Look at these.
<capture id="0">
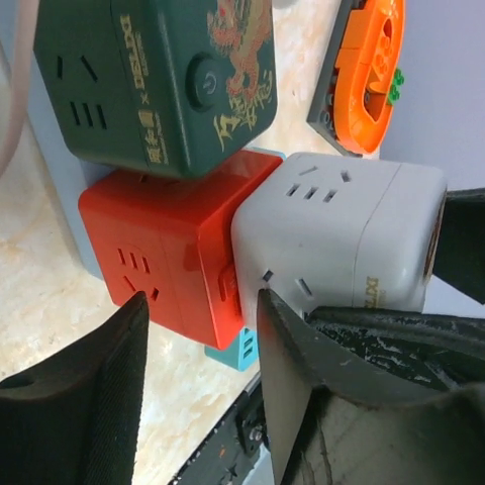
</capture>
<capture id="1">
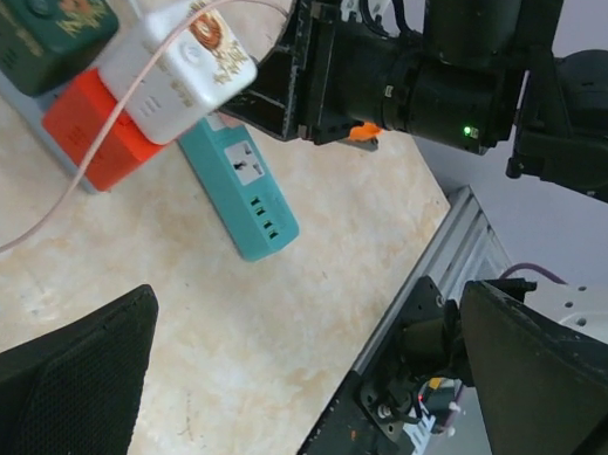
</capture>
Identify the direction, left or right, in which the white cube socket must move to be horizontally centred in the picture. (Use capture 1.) Right
